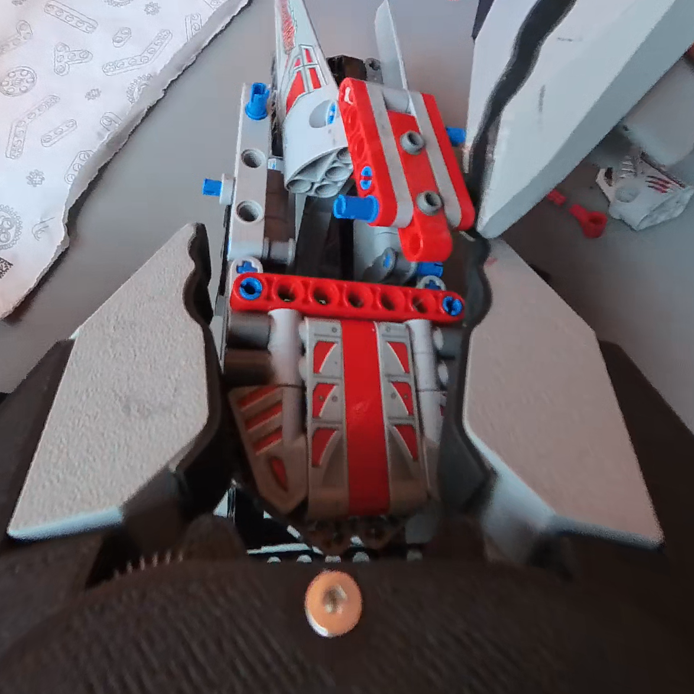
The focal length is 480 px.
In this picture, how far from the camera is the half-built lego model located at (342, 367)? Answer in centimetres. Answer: 10.1 centimetres
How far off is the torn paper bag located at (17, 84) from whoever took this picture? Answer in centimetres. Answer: 21.8 centimetres
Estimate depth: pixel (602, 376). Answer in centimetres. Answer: 8.4 centimetres
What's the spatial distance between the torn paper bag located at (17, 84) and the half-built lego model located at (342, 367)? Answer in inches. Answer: 9.6 inches
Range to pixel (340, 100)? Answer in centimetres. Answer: 10.9 centimetres
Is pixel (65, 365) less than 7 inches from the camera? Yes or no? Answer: yes
